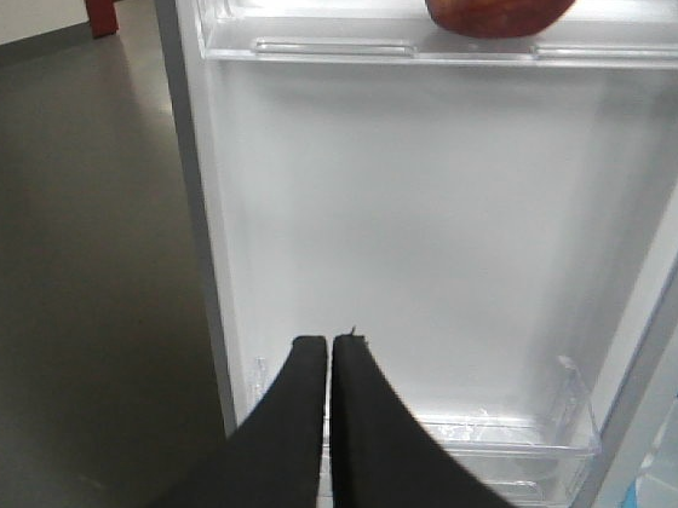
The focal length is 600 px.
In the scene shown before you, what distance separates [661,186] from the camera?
381 mm

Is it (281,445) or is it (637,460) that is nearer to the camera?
(281,445)

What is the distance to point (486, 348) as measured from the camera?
0.518 meters

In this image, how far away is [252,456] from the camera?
7.5cm

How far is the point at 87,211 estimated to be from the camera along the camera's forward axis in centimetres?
197.0

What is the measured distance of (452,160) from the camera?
40.1 cm

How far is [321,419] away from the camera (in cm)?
8.9

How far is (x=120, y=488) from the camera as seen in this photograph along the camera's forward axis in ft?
3.981

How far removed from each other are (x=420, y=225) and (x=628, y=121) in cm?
14.9

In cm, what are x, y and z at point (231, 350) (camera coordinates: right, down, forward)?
(-8.4, 7.6, 47.4)

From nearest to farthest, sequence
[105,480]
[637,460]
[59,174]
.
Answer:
[637,460]
[105,480]
[59,174]

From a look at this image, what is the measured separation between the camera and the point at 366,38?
29.6cm

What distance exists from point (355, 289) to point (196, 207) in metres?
0.141

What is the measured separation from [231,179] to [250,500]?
333mm

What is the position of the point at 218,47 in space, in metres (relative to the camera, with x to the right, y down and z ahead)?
(-0.058, -0.100, 0.287)

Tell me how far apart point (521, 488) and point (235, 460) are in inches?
19.33

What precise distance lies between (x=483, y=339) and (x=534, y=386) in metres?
0.076

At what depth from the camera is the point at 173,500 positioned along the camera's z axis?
6.5 centimetres

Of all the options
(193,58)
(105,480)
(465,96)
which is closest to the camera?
(193,58)

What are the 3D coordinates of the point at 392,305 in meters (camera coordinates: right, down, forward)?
(0.044, 0.042, 0.489)

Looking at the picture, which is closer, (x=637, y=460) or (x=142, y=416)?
(x=637, y=460)

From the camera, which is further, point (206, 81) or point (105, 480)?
point (105, 480)

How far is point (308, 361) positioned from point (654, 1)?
1.037ft
